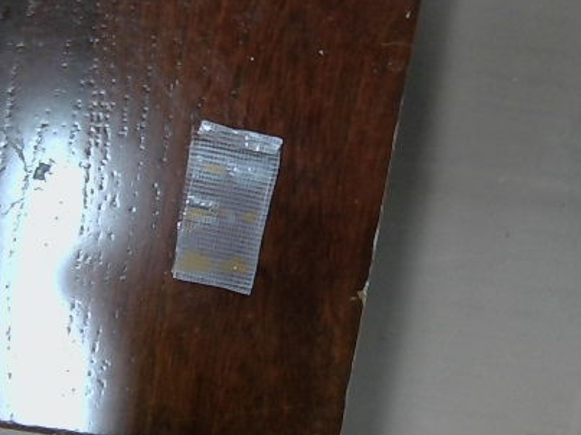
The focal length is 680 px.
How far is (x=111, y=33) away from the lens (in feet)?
0.805

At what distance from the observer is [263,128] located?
0.832 feet

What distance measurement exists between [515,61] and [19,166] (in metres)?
0.331

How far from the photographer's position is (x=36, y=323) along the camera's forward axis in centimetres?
26.1

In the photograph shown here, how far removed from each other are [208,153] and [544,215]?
0.986 ft

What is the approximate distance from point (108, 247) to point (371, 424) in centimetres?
30.5

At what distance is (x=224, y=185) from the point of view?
0.840 ft

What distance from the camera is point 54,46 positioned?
245 millimetres

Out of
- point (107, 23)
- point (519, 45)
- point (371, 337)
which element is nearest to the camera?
point (107, 23)

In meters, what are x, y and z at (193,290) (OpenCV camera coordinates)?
(-0.038, 0.029, 0.262)

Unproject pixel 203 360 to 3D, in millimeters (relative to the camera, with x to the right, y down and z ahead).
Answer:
(-35, 57, 267)

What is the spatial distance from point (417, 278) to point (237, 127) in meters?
0.260

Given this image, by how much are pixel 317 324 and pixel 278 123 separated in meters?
0.080

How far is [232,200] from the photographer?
0.844ft

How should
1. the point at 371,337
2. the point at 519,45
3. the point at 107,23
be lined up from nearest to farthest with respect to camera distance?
the point at 107,23, the point at 519,45, the point at 371,337

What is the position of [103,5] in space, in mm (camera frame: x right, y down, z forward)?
(-68, -77, 244)

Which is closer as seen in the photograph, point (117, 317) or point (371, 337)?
point (117, 317)

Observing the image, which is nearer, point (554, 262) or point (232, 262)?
point (232, 262)

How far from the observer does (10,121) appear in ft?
0.814

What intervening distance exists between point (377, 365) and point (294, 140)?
0.905 ft

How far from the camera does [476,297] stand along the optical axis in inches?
18.94

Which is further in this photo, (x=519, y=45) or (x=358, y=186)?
(x=519, y=45)

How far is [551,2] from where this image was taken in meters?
0.447
